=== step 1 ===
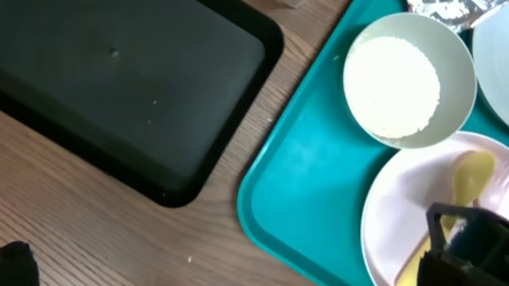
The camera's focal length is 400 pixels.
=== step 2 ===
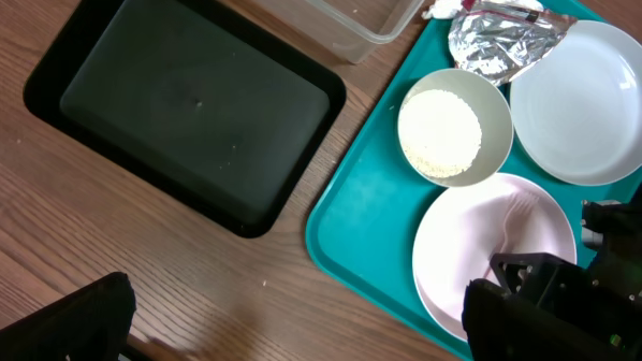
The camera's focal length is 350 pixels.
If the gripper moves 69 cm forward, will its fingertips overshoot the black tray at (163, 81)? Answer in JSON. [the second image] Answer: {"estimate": true}
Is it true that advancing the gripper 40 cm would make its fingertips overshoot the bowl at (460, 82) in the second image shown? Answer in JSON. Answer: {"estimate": true}
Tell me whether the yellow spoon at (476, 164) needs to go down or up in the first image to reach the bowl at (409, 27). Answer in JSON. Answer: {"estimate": "up"}
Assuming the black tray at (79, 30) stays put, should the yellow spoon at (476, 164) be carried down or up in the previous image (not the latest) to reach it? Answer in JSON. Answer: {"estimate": "up"}
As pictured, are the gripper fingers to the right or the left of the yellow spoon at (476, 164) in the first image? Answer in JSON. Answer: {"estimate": "left"}
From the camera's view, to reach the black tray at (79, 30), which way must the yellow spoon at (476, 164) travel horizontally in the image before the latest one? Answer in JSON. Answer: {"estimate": "left"}
